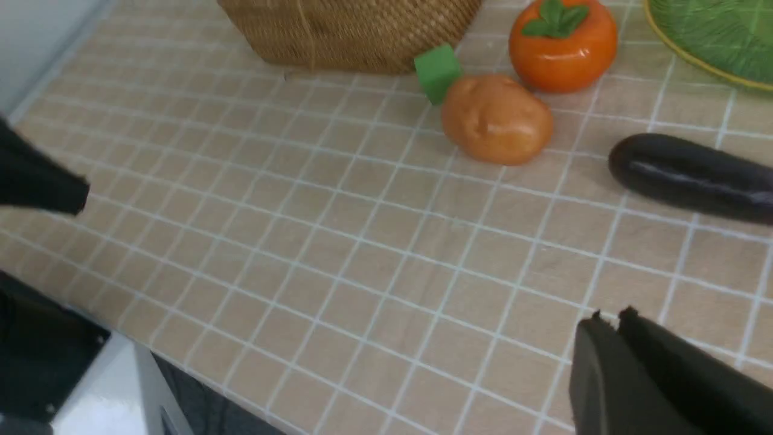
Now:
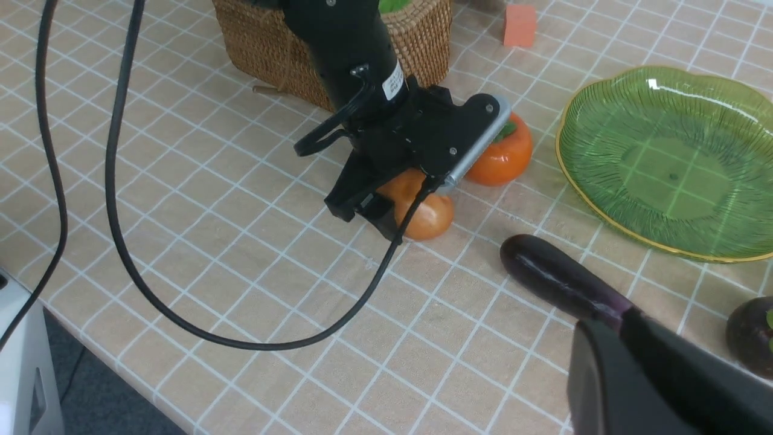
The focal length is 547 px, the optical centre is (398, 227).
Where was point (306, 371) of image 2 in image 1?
[414, 358]
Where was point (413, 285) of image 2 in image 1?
[512, 233]
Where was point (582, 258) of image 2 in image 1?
[718, 142]
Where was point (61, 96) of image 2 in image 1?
[120, 149]
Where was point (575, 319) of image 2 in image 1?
[727, 221]
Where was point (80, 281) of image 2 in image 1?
[173, 317]
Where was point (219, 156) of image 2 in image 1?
[274, 156]
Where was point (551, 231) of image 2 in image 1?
[669, 121]
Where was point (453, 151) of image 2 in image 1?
moved
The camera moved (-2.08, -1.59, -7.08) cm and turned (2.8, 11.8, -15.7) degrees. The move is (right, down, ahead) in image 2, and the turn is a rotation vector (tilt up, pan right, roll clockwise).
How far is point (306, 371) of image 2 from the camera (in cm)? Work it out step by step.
In image 1: (414, 358)
Lens distortion: small
Corrected for the turn = (414, 358) rotated by (-2.8, -11.8, 15.7) degrees = (260, 373)
Parallax in x = 260 - 306 = -46 px
Pixels from centre = 260 - 398 = -138 px
Depth = (focal length × move right - pixels from centre × move ahead) / parallax = (547 × (-2.08) - (-138) × (-7.08)) / (-46) = (-1137.76 - 977.04) / (-46) = -2114.8 / (-46) = 46.0 cm
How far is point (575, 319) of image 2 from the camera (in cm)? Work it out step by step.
In image 1: (727, 221)
Lens distortion: small
Corrected for the turn = (727, 221) rotated by (-2.8, -11.8, 15.7) degrees = (578, 314)
Parallax in y = 314 - 319 = -5 px, too small to triangulate
Depth ≈ 47.6 cm
